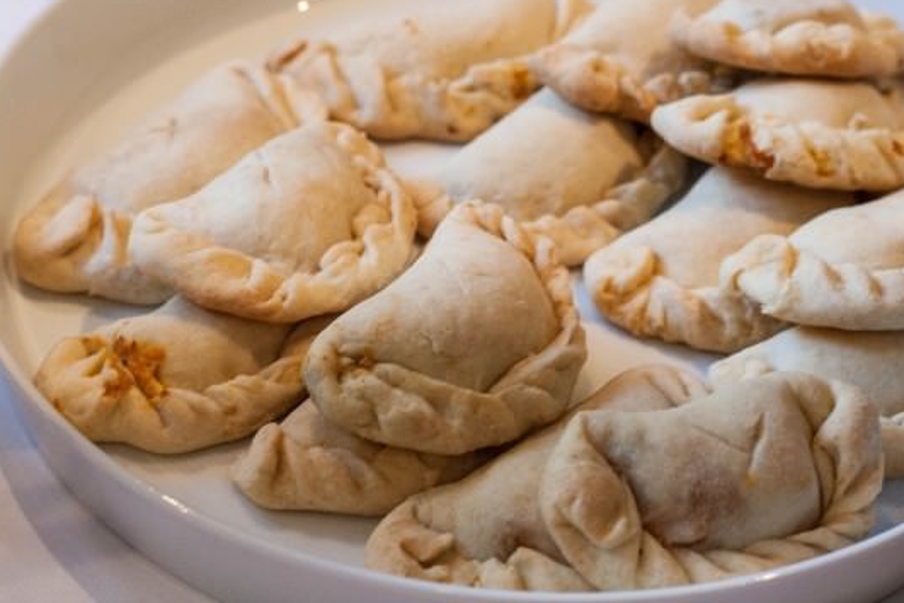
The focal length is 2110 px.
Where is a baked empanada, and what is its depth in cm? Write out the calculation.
Location: (714, 482)
Opposite edges: (543, 520), (877, 448)
Apparent span = sqrt((877 - 543)^2 + (520 - 448)^2) = 342 px
Actual span ≈ 10.3 cm
Distance = focal length * actual span / apparent span = 2110 * 10.3 / 342 = 63.5 cm
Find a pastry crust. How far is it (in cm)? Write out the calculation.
Location: (506, 505)
Opposite edges: (407, 576), (693, 375)
Apparent span = sqrt((693 - 407)^2 + (576 - 375)^2) = 350 px
Actual span ≈ 10.7 cm
Distance = focal length * actual span / apparent span = 2110 * 10.7 / 350 = 64.5 cm
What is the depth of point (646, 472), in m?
0.634
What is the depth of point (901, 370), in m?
0.692
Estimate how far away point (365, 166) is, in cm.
76.2
